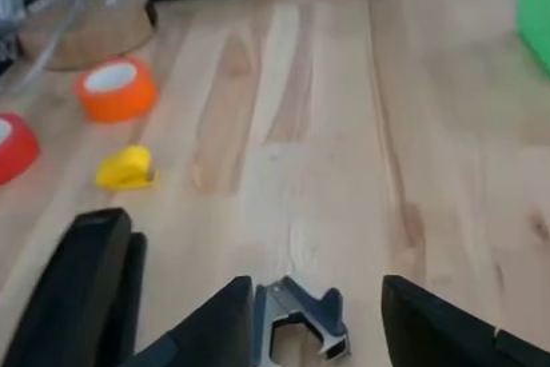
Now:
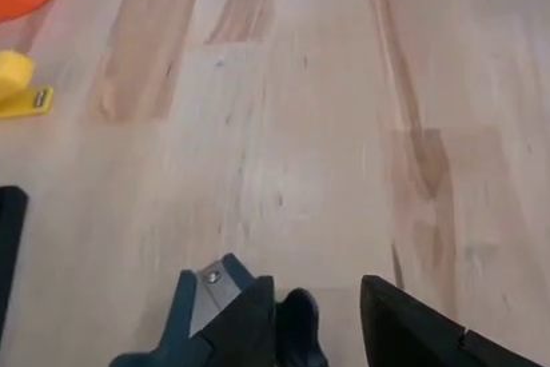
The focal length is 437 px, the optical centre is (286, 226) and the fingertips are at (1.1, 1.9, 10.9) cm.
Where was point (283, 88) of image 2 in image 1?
[316, 175]
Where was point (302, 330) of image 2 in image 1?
[335, 308]
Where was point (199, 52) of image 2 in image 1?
[258, 149]
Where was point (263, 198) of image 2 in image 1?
[304, 246]
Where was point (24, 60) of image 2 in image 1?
[146, 152]
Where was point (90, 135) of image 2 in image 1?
[186, 201]
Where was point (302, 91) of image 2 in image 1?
[329, 177]
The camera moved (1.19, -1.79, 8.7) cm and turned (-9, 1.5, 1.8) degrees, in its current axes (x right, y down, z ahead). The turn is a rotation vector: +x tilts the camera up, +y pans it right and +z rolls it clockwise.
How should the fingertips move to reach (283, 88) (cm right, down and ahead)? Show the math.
Match in image 1: (316, 175)
Lens distortion: small
With the camera's turn undone = (316, 175) rotated by (9, -1.5, -1.8) degrees = (303, 103)
Shift in x = 303 - 283 = 20 px
Pixels from centre = 303 - 286 = 17 px
Depth = (focal length × move right - pixels from centre × move ahead) / shift = (437 × 1.19 - 17 × 8.7) / 20 = (520.03 - 147.9) / 20 = 372.13 / 20 = 18.6 cm
Right of the camera = (x - centre x) × depth / focal length = (283 - 286) × 18.6 / 437 = -0.1 cm
Down from the camera = (y - centre y) × depth / focal length = (88 - 226) × 18.6 / 437 = -5.9 cm
Offset = (right, down, depth) - fingertips = (-0.1, -5.9, 18.6) - (1.1, 1.9, 10.9) = (-1.2, -7.8, 7.7) cm
Is that point where the fingertips would close? no
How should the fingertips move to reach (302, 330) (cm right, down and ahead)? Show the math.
Match in image 1: (335, 308)
Lens distortion: small
With the camera's turn undone = (335, 308) rotated by (9, -1.5, -1.8) degrees = (324, 237)
Shift in y = 237 - 330 = -93 px
Pixels from centre = 237 - 226 = 11 px
Depth = (focal length × move down - pixels from centre × move ahead) / shift = (437 × (-1.79) - 11 × 8.7) / (-93) = (-782.23 - 95.7) / (-93) = -877.93 / (-93) = 9.4 cm
Right of the camera = (x - centre x) × depth / focal length = (302 - 286) × 9.4 / 437 = 0.3 cm
Down from the camera = (y - centre y) × depth / focal length = (330 - 226) × 9.4 / 437 = 2.2 cm
Offset = (right, down, depth) - fingertips = (0.3, 2.2, 9.4) - (1.1, 1.9, 10.9) = (-0.8, 0.3, -1.5) cm
Is that point where the fingertips would close? yes
